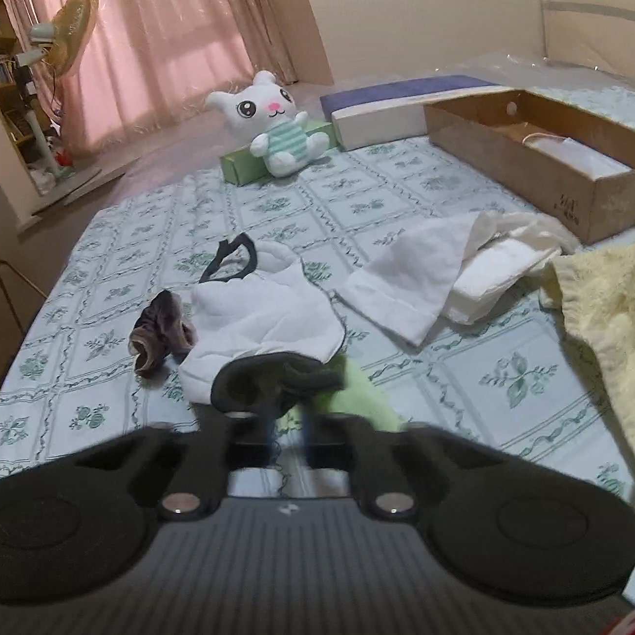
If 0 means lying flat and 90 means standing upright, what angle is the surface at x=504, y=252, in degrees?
22°
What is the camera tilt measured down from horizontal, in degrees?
42°
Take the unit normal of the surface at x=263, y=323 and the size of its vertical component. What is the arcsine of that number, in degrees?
70°
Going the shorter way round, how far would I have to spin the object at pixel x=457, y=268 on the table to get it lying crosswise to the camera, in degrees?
3°
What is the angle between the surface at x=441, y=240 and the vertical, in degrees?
50°
